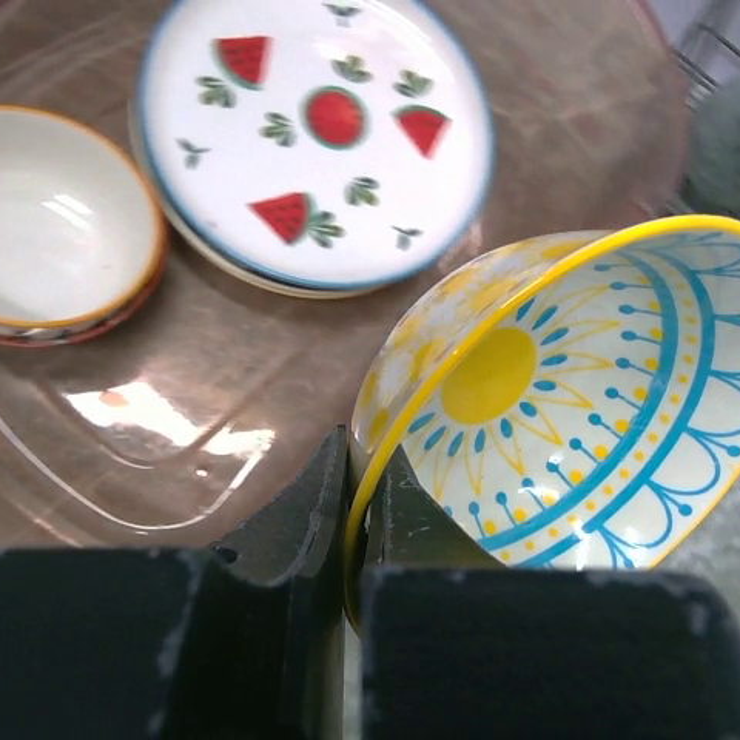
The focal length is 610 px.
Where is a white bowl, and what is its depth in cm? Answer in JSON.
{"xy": [33, 222], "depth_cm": 30.5}
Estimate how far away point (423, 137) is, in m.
0.380
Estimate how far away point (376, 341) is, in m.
0.399
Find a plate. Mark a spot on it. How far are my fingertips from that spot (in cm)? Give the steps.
Where the fingertips would meet: pixel (368, 446), depth ≈ 14.9 cm
Plate: pixel (321, 134), depth ≈ 36.3 cm
Forward = object depth − fingertip depth = 36.3 − 14.9 = 21.4 cm
Right of the fingertips ≈ -3.7 cm
Down from the fingertips ≈ -16.2 cm
Distance = √(forward² + right² + down²) = √(21.4² + (-3.7)² + (-16.2)²) = 27.1 cm
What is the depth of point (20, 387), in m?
0.332
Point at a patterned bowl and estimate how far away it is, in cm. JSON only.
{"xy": [577, 400], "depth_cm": 18.4}
